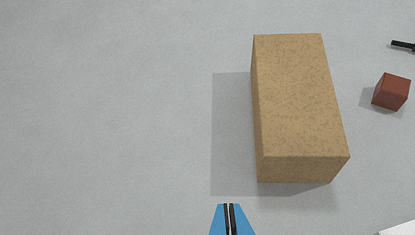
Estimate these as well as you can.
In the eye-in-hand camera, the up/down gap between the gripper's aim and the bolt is 1.3 inches up.
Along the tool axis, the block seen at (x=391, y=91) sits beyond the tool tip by 6.2 inches.
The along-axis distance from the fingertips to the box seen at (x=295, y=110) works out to 4.5 inches.
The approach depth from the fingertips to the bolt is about 8.9 inches.
